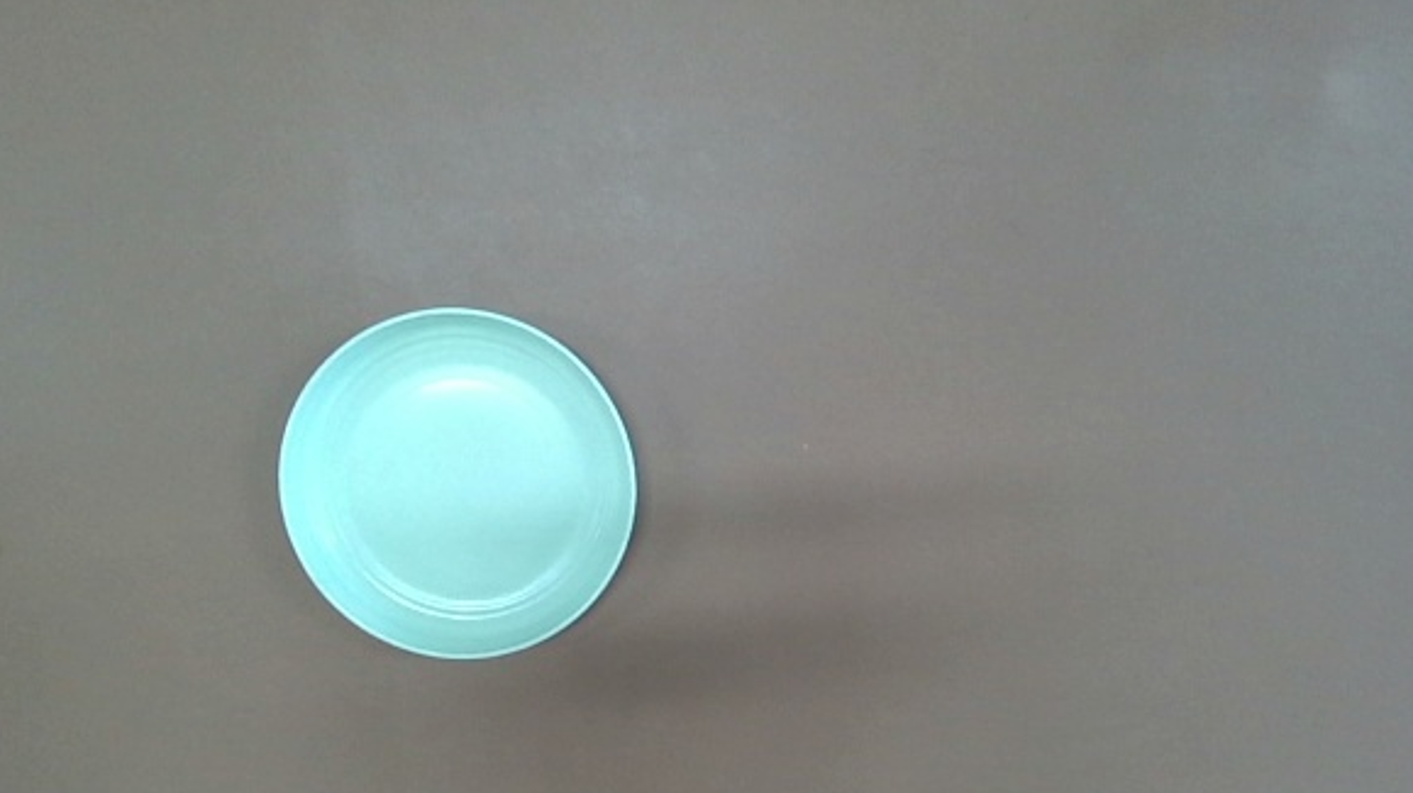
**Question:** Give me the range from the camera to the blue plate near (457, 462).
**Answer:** 21.5 inches from the camera.

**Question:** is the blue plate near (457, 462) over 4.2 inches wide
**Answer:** yep

